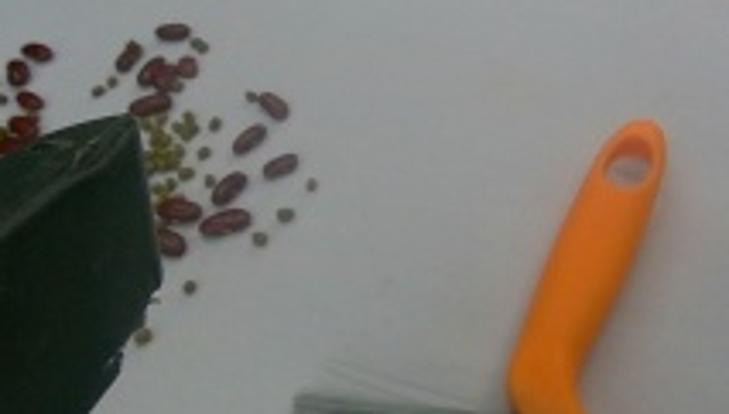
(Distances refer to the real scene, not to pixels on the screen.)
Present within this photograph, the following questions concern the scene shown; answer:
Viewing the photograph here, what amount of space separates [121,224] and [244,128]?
0.221 metres

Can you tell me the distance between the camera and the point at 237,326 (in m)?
0.242

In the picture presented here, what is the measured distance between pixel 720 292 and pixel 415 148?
0.118m

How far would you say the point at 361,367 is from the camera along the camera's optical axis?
8.90 inches

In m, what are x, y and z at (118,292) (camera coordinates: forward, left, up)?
(0.080, 0.024, -0.008)

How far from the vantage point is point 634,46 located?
0.980 feet

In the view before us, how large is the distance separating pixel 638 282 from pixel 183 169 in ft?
0.543

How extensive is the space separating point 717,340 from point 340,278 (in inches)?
4.63

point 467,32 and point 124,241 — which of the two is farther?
point 467,32

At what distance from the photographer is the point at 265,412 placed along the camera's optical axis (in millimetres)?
223

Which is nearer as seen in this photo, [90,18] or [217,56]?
[217,56]

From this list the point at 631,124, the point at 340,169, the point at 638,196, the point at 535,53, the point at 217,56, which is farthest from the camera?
the point at 217,56

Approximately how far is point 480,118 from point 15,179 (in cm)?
22.7

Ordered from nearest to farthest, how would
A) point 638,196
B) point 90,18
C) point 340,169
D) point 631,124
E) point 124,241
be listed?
point 124,241, point 638,196, point 631,124, point 340,169, point 90,18

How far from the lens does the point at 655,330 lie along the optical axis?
0.713ft

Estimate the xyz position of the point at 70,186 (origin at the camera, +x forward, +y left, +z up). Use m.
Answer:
(0.073, 0.027, 0.002)

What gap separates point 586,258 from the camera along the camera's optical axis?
22.0cm

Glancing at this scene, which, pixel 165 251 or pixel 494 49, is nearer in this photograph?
pixel 165 251

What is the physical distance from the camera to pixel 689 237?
0.773ft

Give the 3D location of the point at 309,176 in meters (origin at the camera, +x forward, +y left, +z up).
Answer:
(0.278, 0.019, 0.012)

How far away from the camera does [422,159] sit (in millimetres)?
275

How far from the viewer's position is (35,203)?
69 mm

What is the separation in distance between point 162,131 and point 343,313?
113 mm
